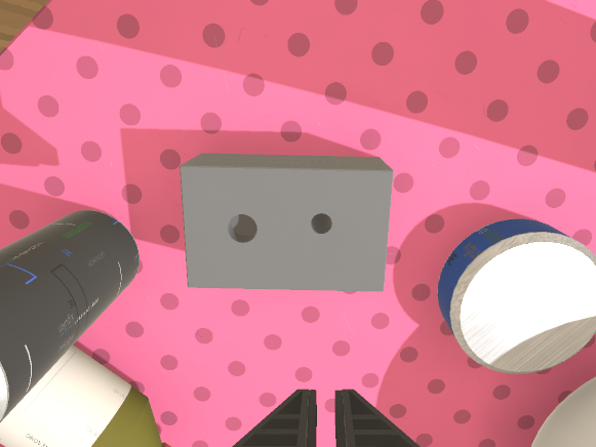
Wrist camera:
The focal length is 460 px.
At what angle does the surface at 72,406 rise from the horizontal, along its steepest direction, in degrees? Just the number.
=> 50
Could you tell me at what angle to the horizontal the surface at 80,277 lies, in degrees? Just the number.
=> 90
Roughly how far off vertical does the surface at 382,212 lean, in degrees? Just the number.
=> 90
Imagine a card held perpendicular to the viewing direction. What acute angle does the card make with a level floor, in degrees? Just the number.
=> 16
